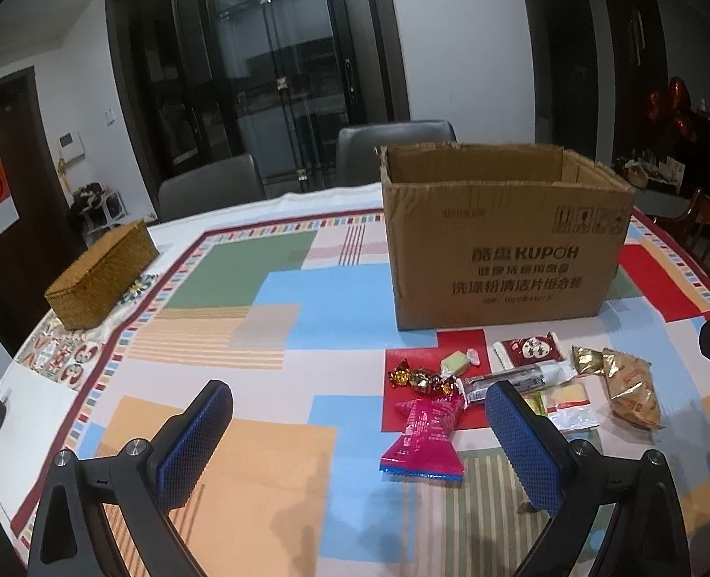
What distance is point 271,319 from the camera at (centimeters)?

34.9 cm

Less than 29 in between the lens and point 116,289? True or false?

true

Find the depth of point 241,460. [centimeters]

21.1 cm

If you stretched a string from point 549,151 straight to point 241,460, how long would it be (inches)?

17.9 in

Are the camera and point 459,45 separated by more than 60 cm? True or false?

true

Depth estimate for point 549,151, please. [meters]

0.288 m

